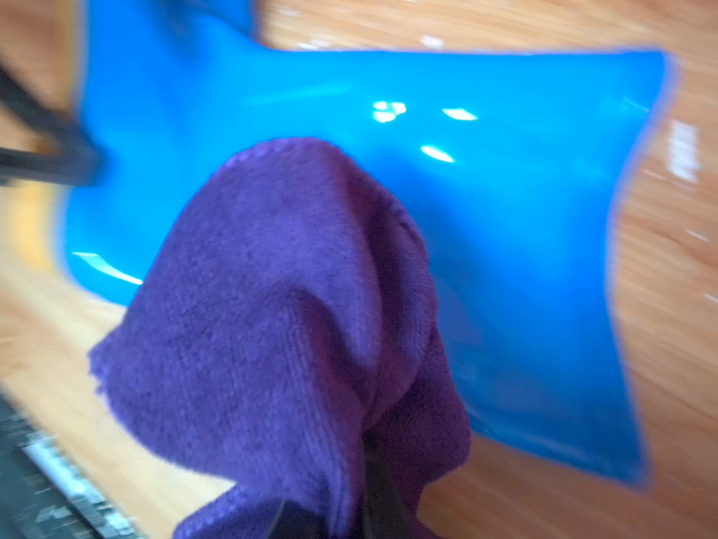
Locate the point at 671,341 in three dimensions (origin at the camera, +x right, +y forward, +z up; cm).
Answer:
(13.8, 14.1, -3.0)

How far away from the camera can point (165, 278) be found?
0.063m

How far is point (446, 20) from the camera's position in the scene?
0.189 metres

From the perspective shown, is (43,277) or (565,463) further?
(43,277)

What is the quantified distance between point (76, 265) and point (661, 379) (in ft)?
1.094

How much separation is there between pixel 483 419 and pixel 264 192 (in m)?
0.139

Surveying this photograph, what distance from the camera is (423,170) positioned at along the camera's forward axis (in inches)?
6.49

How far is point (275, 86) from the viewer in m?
0.181

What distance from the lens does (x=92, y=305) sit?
0.635 feet

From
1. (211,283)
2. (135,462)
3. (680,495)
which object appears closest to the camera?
(211,283)

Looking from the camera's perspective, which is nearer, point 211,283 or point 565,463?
point 211,283

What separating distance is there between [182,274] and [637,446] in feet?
0.613

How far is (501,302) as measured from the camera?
0.152 meters

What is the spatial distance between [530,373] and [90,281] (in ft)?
0.878

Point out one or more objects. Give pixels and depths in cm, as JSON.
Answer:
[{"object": "blue boot", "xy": [479, 187], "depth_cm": 16.0}]

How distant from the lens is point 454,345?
0.499 feet

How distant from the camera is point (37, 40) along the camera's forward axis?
0.248 m

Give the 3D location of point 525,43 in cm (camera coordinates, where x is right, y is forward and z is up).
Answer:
(9.5, 17.8, 12.1)
